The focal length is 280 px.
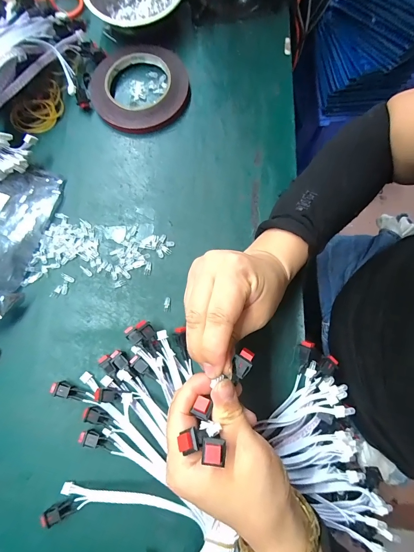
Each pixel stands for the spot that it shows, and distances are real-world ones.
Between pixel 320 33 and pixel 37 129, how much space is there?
66.6 cm

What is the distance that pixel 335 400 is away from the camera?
250 millimetres

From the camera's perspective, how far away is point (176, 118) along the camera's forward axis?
355mm

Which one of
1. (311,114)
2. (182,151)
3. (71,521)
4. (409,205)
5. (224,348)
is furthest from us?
(311,114)

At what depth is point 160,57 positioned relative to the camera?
0.355 m

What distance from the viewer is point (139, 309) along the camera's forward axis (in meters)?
0.300

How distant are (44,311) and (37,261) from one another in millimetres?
57

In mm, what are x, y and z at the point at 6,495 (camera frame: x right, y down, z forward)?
(-188, 206, 262)

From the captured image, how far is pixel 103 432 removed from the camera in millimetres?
267

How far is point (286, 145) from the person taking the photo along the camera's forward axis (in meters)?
0.338

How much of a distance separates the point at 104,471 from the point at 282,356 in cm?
20.7

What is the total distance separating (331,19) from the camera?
609 millimetres

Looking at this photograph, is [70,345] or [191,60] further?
[191,60]

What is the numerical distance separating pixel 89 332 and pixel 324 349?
307mm

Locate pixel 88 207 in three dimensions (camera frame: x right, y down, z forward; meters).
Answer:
(-0.138, -0.080, 0.326)

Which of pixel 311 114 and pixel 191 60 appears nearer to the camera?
pixel 191 60

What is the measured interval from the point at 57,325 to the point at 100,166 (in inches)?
7.57

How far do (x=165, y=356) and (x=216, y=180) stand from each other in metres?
0.208

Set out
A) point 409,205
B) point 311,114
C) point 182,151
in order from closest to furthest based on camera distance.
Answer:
1. point 182,151
2. point 409,205
3. point 311,114

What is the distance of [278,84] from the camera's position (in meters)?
0.358

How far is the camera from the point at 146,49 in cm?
36.1

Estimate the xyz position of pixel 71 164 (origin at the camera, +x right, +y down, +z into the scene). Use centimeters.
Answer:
(-16.3, -13.5, 33.6)

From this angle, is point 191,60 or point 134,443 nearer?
point 134,443
